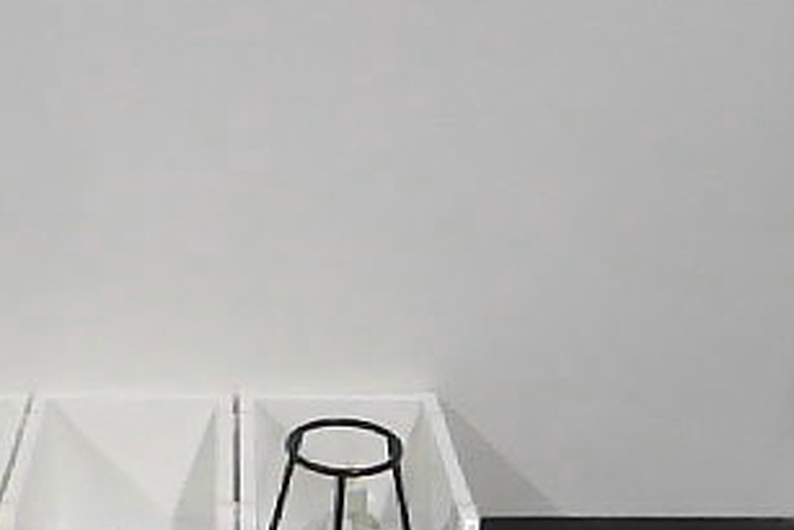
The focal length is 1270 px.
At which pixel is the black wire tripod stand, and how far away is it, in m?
(389, 466), 0.988 m
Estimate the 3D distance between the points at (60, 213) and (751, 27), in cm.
50.4
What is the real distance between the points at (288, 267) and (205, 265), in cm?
6.2
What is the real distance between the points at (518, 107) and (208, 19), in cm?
22.8
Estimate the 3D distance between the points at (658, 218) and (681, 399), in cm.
14.9
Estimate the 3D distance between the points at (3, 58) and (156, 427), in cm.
29.6
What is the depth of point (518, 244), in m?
0.939
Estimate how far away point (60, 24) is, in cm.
87.8
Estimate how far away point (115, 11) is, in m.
0.871
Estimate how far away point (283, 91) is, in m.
0.897
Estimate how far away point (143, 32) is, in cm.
87.9
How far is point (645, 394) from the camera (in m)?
0.992
